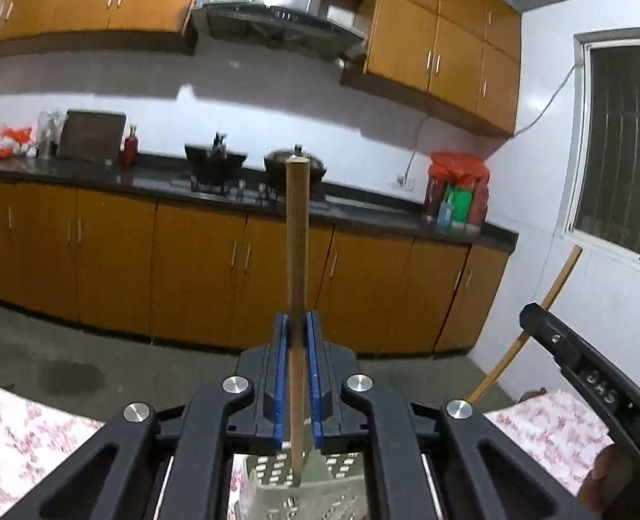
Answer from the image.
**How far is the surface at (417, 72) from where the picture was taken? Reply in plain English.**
Maybe 1.43 metres.

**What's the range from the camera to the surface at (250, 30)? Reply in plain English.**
Somewhere near 1.29 metres.

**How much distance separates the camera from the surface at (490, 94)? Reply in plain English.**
The surface at (490, 94) sits about 1.58 metres away.

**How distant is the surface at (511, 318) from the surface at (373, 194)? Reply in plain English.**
It's about 1.16 metres.

